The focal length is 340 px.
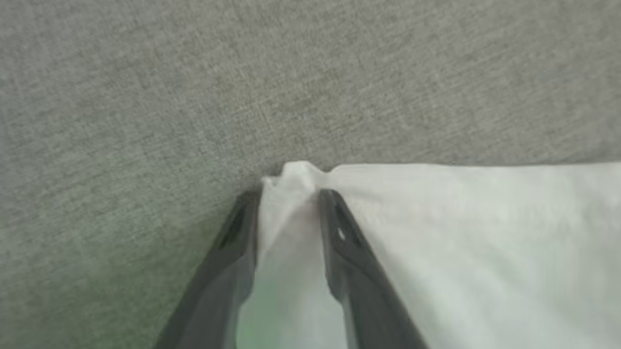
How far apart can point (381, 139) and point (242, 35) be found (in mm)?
46

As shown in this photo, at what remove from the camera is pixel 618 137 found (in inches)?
4.31

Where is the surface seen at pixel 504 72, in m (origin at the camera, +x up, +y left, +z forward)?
(0.029, -0.055, 0.101)

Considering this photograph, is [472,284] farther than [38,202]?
Yes

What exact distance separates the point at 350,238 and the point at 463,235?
4.2 centimetres

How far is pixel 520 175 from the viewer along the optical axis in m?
0.10

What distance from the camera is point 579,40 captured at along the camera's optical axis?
0.10 metres

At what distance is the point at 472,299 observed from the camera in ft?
0.33

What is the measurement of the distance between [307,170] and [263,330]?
45 mm

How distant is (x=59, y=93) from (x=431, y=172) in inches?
4.00

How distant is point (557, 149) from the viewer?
10.5cm

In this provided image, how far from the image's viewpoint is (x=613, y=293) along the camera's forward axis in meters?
0.11

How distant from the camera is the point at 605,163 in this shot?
0.11 m

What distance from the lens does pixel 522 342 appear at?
104mm

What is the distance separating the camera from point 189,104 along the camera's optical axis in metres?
0.08

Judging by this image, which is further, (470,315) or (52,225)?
(470,315)

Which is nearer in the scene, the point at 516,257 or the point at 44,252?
the point at 44,252

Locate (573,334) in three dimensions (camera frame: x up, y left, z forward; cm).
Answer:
(-4.9, -8.1, 10.7)

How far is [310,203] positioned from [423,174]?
3.3 centimetres

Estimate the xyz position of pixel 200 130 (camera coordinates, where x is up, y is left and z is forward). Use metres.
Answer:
(0.012, 0.029, 0.085)

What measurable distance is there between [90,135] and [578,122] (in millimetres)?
139
